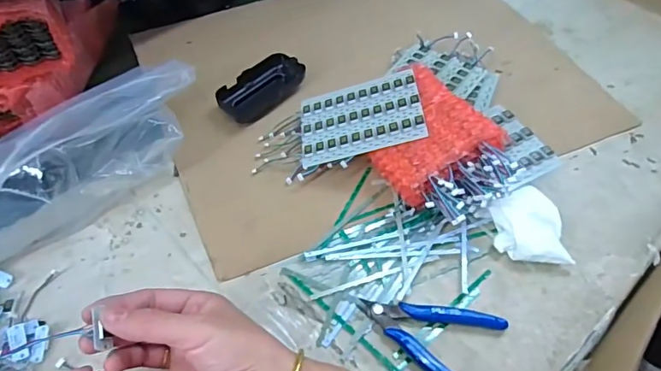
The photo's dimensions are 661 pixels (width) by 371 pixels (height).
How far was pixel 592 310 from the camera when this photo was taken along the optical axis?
442 mm

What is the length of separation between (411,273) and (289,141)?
0.643 ft

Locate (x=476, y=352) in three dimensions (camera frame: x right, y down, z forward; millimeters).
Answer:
(122, 141, 418)

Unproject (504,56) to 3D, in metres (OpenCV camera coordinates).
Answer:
(0.227, -0.168, 0.666)

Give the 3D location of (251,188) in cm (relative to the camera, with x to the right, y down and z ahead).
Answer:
(-8.2, 0.3, 51.0)

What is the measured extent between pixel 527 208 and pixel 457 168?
0.07 metres

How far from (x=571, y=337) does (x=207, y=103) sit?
1.473 ft

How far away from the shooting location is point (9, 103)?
19.96 inches

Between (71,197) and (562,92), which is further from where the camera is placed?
(562,92)

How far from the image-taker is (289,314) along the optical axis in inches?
16.88

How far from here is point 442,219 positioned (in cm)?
48.9

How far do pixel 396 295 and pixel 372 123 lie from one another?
0.18 meters

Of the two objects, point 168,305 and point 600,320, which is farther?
point 600,320

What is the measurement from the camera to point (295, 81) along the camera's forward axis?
587 millimetres

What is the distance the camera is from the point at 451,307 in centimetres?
43.0

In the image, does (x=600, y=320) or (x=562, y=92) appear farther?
(x=562, y=92)

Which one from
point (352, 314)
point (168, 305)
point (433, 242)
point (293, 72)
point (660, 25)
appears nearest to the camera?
point (168, 305)

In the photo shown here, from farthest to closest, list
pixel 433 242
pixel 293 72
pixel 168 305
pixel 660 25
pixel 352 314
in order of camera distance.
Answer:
pixel 660 25 → pixel 293 72 → pixel 433 242 → pixel 352 314 → pixel 168 305

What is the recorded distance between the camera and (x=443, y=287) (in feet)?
1.49

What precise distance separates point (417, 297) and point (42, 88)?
0.44m

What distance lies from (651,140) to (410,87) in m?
0.28

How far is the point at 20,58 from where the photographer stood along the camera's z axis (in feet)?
1.68

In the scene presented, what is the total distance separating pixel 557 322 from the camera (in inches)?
17.11
